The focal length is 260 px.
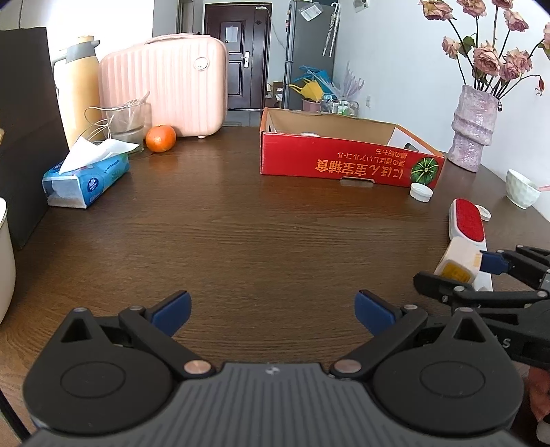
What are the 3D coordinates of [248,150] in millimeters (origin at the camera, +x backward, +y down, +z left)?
(-488, -154, 50)

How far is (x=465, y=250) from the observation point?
16.6 cm

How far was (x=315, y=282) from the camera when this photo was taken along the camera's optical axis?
228mm

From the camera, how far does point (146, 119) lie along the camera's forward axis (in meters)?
0.480

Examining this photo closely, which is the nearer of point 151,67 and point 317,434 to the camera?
point 317,434

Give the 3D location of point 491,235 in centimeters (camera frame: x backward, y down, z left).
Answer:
(-31.2, 1.1, -36.0)

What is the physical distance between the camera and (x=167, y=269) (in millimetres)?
227

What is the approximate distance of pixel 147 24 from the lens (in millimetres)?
1731

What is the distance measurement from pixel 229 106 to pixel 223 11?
6.135ft

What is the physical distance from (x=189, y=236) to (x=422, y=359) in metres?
0.251

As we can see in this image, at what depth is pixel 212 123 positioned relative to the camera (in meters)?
0.517

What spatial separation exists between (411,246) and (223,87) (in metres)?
0.473

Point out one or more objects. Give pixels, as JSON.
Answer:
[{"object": "white bowl", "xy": [520, 189]}]

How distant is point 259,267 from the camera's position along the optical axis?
239mm

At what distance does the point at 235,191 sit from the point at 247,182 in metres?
0.034

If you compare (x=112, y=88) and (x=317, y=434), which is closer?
(x=317, y=434)

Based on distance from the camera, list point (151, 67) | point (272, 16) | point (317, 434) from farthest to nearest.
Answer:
point (272, 16) → point (151, 67) → point (317, 434)

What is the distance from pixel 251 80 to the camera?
4.056 metres
